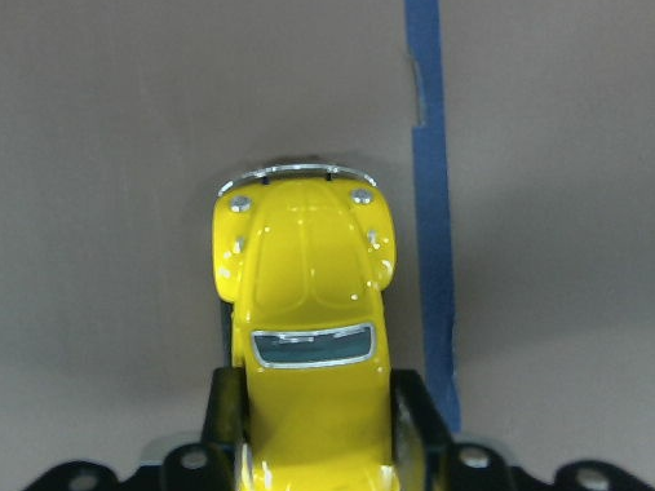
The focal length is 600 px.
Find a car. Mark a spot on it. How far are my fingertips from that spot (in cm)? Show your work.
Where the fingertips would meet: pixel (314, 405), depth ≈ 16.0 cm
Car: pixel (304, 230), depth ≈ 15.1 cm
Ahead = object depth − fingertip depth = 15.1 − 16.0 = -0.9 cm
Right of the fingertips ≈ -0.3 cm
Down from the fingertips ≈ -4.7 cm
Distance = √(ahead² + right² + down²) = √((-0.9)² + (-0.3)² + (-4.7)²) = 4.8 cm
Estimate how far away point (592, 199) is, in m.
0.181
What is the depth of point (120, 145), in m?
0.168
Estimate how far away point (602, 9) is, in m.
0.175
